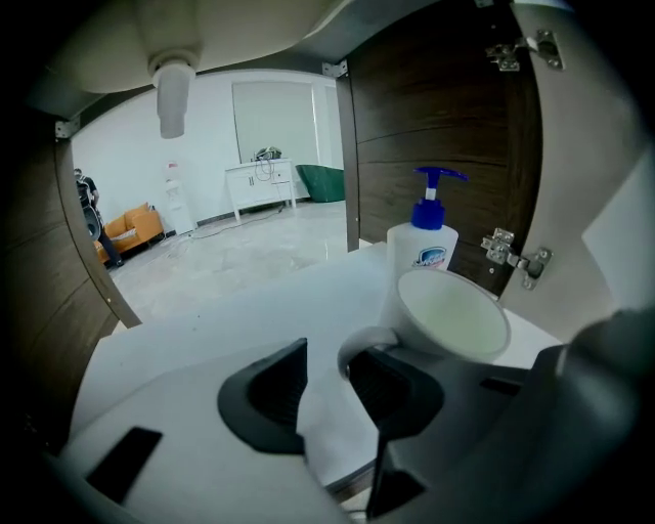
Query: Where along the depth axis is the matte white shelf at (193, 317), counting from the camera, in cm? A rough figure will do. Format: JSON
Result: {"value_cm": 21}
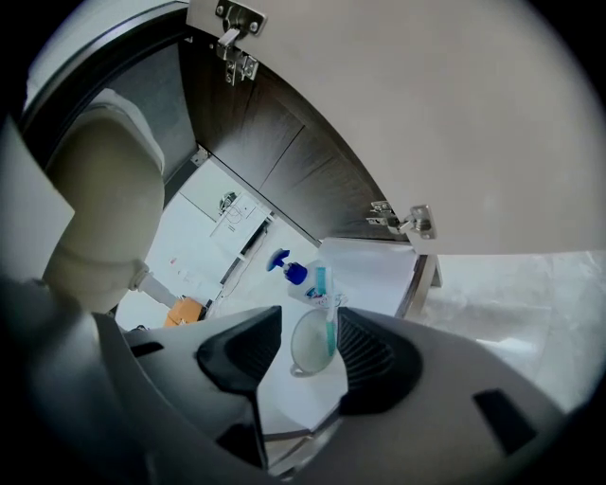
Query: Where along the depth axis is the spot at (335, 229), counting from the camera, in cm? A rough figure will do. Format: JSON
Result: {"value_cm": 39}
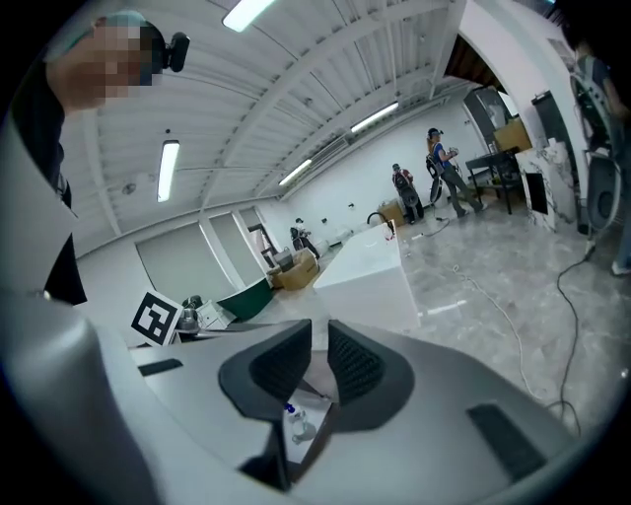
Query: Where along the depth axis is the spot at (211, 307), counting from the camera, in cm? A rough figure will do. Format: JSON
Result: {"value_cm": 238}
